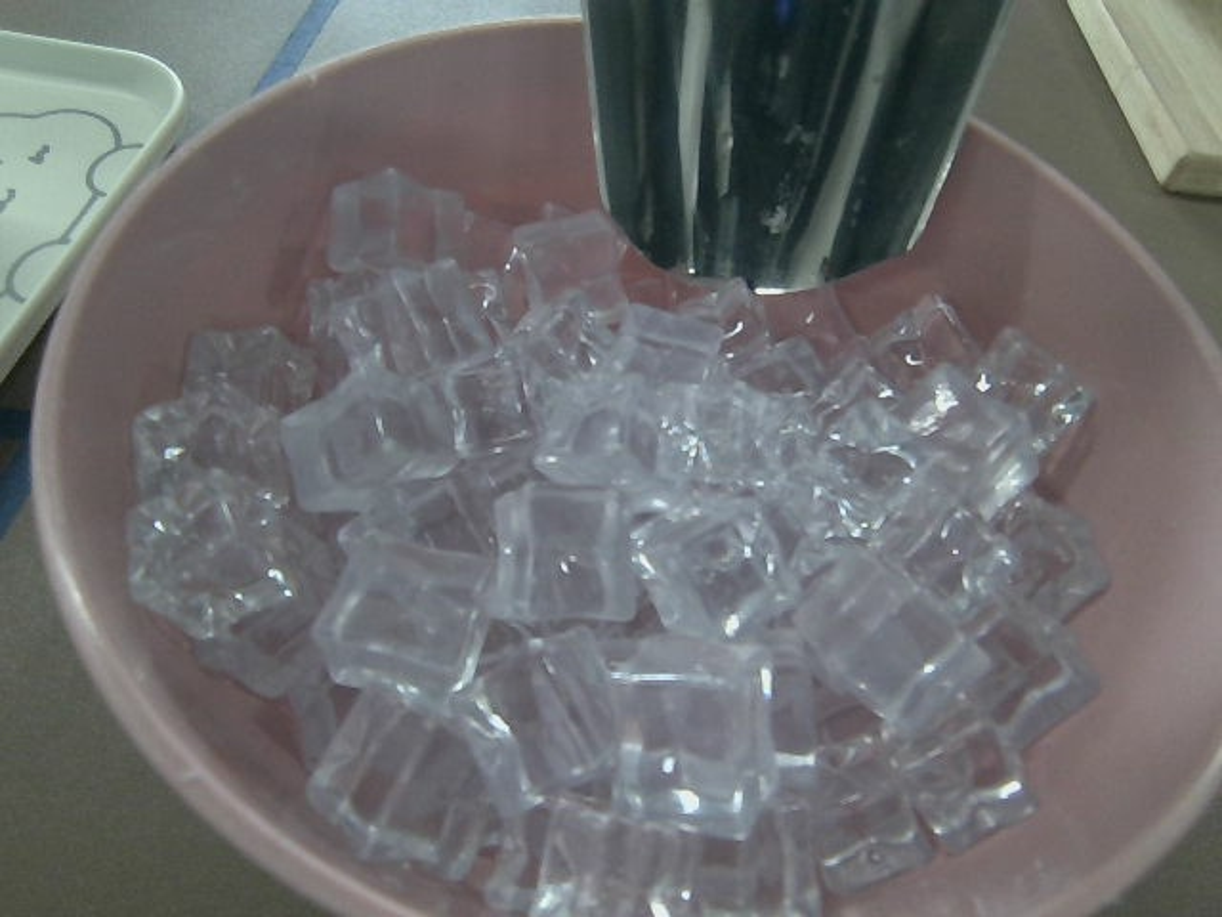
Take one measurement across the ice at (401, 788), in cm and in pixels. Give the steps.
Real span ≈ 2.8 cm
Edge pixels: (326, 747), (484, 833)
Span in the image = sqrt((484 - 326)^2 + (833 - 747)^2) = 180 px
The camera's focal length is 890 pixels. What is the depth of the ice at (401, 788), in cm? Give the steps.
Distance = focal length * real span / span in the image = 890 * 2.8 / 180 = 13.8 cm
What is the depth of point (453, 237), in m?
0.21
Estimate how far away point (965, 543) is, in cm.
17.6
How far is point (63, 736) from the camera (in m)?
0.19
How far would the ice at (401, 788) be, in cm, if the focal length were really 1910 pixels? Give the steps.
Distance = focal length * real span / span in the image = 1910 * 2.8 / 180 = 29.7 cm
